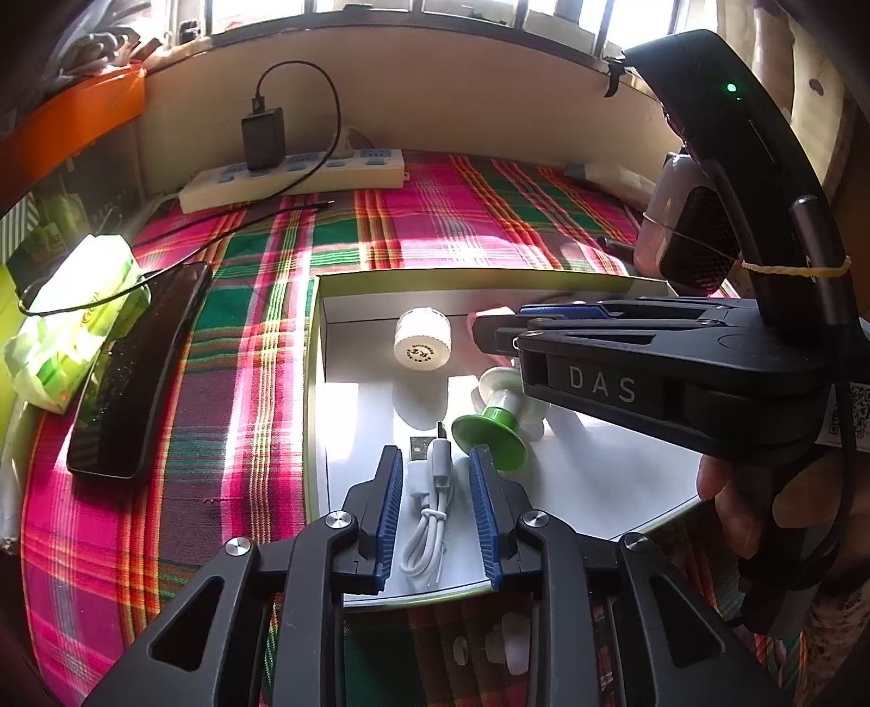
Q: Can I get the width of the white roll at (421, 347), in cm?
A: Somewhere near 2.6 cm.
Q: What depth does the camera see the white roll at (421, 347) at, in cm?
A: Depth: 15.6 cm.
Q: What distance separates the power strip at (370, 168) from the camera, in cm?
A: I'd estimate 28.8 cm.
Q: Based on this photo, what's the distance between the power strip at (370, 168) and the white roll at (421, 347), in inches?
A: 9.4 in
